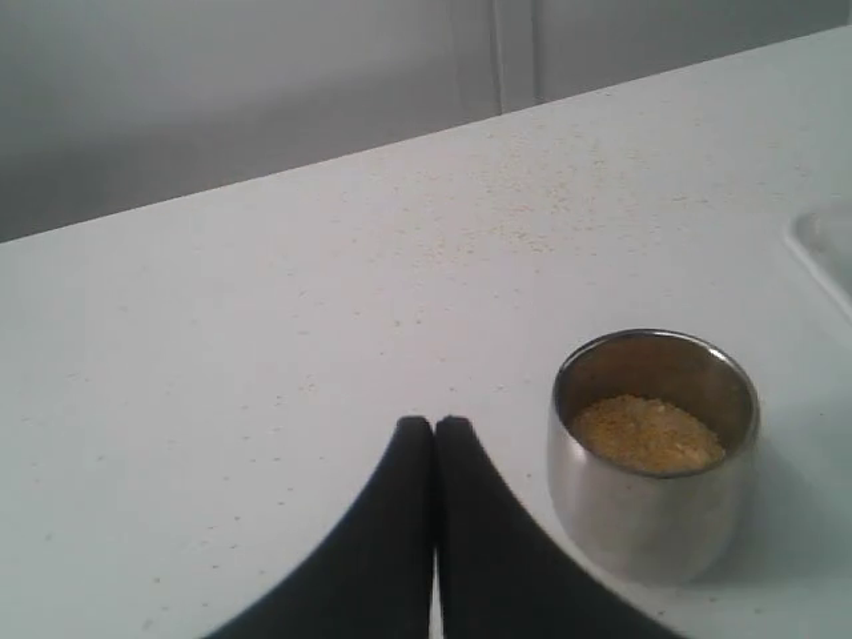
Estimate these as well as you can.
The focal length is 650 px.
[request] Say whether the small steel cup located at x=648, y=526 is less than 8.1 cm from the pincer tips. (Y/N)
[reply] N
